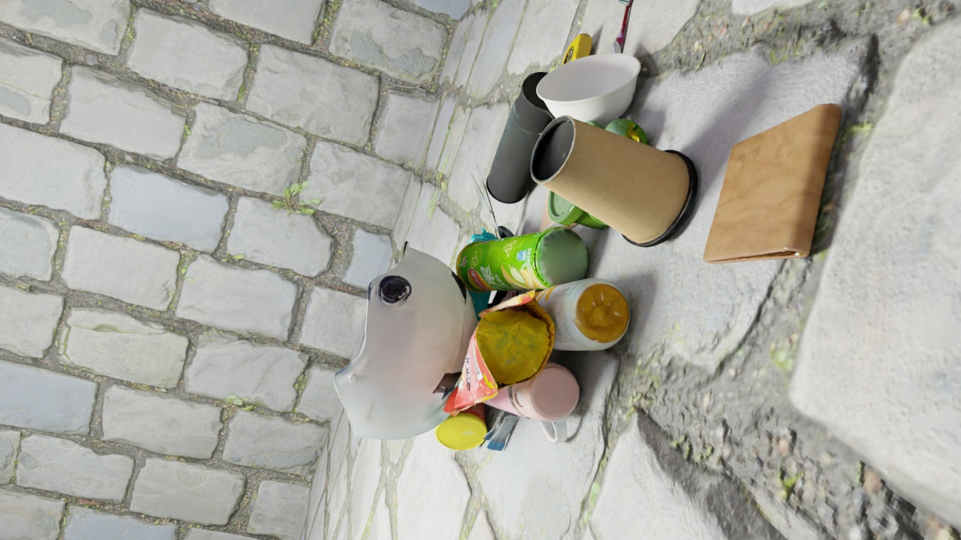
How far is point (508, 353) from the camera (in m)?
0.685
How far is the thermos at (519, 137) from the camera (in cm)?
97.3
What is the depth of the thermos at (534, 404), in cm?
77.1
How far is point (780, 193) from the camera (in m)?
0.478
